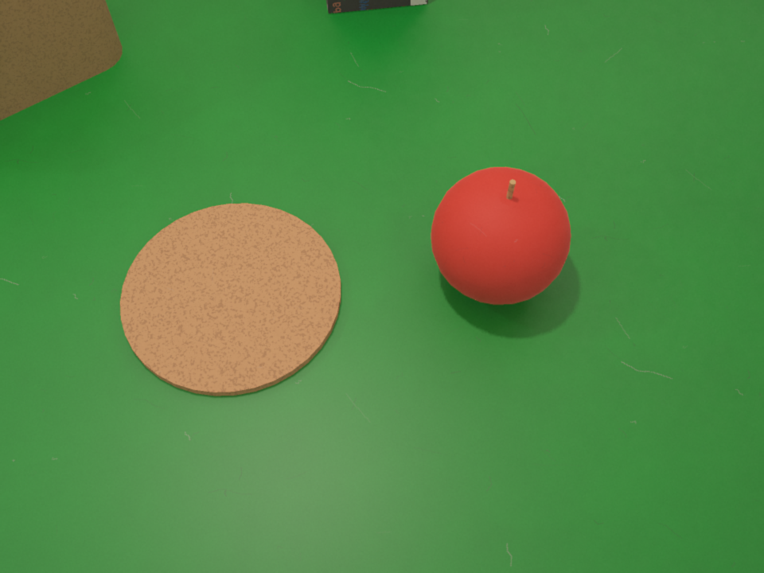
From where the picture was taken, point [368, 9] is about 47.1 cm away.
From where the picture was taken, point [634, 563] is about 30.6 cm away.
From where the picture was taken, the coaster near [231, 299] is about 36.2 cm away.
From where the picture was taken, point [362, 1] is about 46.6 cm away.
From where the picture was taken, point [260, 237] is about 38.1 cm away.
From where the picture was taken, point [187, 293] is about 36.4 cm away.
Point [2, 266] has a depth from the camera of 37.6 cm.
